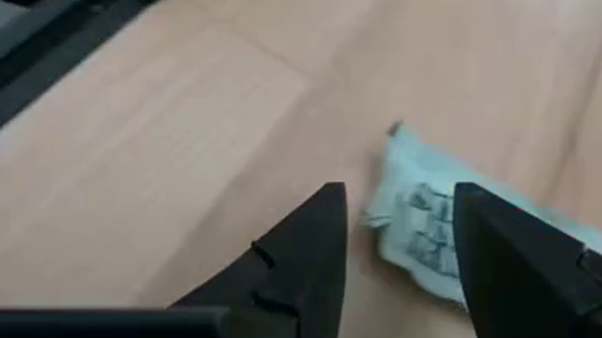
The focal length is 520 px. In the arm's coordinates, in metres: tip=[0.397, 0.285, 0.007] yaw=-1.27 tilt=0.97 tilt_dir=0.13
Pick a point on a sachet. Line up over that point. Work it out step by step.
Sachet: pixel (433, 224)
Where the gripper would land: (390, 213)
Offset right in the image: about 0.010 m
Offset up in the image: about -0.002 m
Image right, in the arm's axes = (cos(yaw), sin(yaw)) = (cos(-1.27), sin(-1.27)) = (0.296, -0.955)
Image up, in the arm's axes = (-sin(yaw), cos(yaw)) = (0.955, 0.296)
Move = offset right * image right + offset up * image up = 0.010 * (0.296, -0.955) + (-0.002) * (0.955, 0.296) = (0.001, -0.010) m
Goal = tip + move = (0.397, 0.285) + (0.001, -0.010) = (0.398, 0.275) m
Length of the move = sqrt(0.001^2 + (-0.010)^2) = 0.010 m
Already lined up (within 0.02 m)? 0.010 < 0.02, so yes
